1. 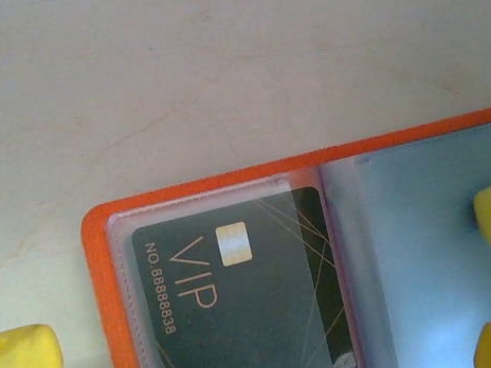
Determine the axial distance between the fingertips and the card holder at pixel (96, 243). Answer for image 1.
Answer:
0.033 metres
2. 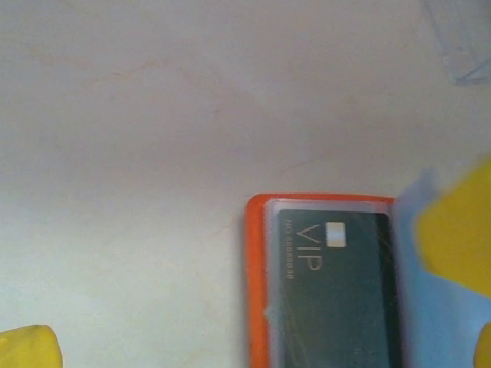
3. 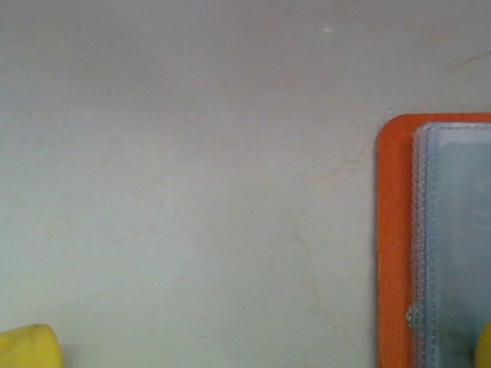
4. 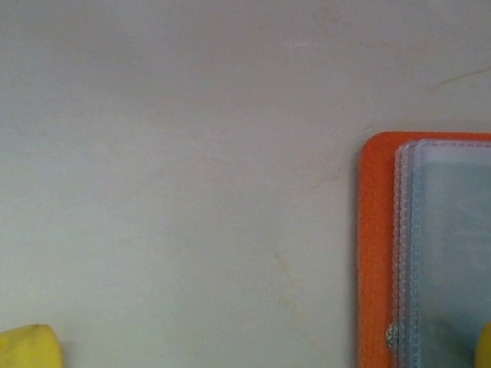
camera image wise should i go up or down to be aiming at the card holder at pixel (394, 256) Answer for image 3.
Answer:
up
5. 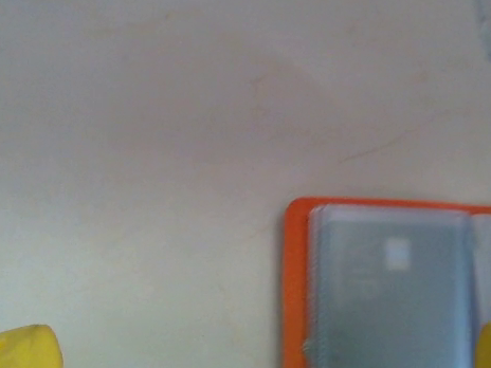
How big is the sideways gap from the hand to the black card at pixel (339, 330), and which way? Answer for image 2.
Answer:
0.031 metres to the right
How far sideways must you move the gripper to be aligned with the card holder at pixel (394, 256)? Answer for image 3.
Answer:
0.032 metres to the right
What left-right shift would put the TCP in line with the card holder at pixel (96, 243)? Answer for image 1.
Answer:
0.049 metres to the left
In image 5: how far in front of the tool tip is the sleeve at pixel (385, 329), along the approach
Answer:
0.039 metres
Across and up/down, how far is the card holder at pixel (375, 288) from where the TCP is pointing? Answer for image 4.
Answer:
0.027 metres to the right, then 0.004 metres up
